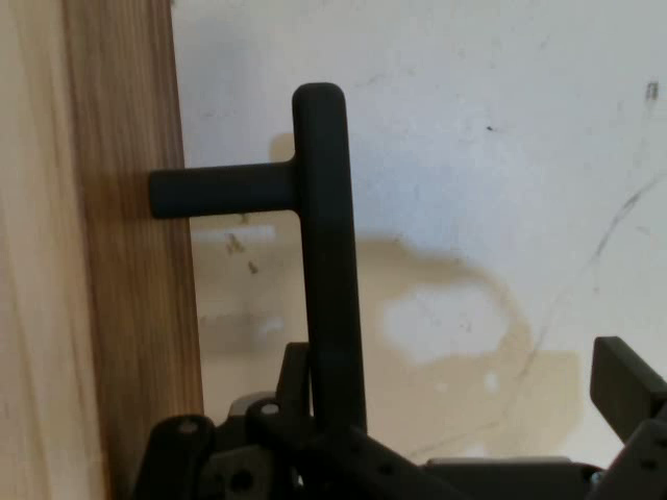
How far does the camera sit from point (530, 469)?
11.1 cm

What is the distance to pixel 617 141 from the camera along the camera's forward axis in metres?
0.244

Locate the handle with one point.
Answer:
(325, 240)

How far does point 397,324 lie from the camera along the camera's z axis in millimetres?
248

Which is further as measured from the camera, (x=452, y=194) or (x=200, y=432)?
(x=452, y=194)

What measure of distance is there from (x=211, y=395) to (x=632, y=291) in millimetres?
169

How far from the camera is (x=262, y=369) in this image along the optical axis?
24.9cm

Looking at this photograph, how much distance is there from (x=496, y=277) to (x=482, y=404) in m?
0.051

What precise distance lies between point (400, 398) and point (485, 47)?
0.460 ft

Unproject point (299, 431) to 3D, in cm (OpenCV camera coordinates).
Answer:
(-0.7, 3.5, 12.1)

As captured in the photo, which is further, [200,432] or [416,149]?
[416,149]

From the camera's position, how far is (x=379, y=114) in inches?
9.59

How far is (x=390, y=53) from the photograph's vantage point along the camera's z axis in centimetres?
24.2

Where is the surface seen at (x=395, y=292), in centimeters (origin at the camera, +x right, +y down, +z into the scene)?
(2.4, 1.7, 24.8)

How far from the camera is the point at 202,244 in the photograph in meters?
0.246

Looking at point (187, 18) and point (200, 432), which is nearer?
point (200, 432)

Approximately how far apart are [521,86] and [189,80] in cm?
12.7

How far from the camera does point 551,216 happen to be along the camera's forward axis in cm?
24.6
